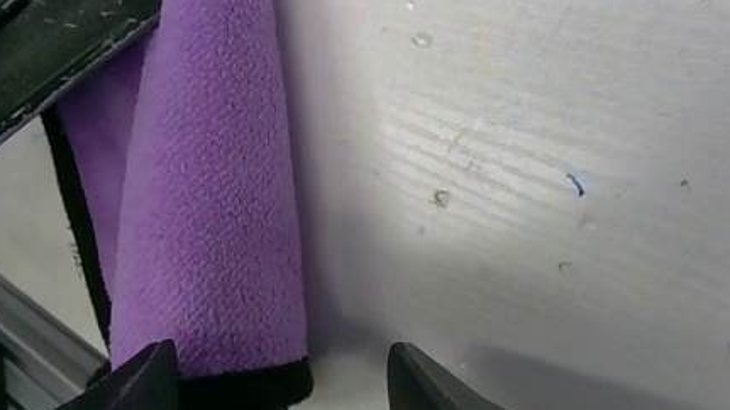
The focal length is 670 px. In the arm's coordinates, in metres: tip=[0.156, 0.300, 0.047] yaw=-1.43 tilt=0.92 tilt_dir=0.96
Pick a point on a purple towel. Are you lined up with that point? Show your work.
Purple towel: at (178, 131)
Where the gripper would land, going straight down: (382, 316)
Gap right in the picture ≈ -0.036 m
Gap up in the picture ≈ 0.047 m
Picture right, in the arm's axes = (cos(yaw), sin(yaw)) = (cos(-1.43), sin(-1.43)) = (0.140, -0.990)
Picture up, in the arm's axes = (-sin(yaw), cos(yaw)) = (0.990, 0.140)
Move = gap right × picture right + gap up × picture up = -0.036 × (0.140, -0.990) + 0.047 × (0.990, 0.140) = (0.041, 0.042) m
Target = tip + move = (0.156, 0.300) + (0.041, 0.042) = (0.197, 0.342) m
Distance to move = √(0.041² + 0.042²) = 0.059 m
Lined up (within 0.02 m)? 0.059 ≥ 0.02, so no
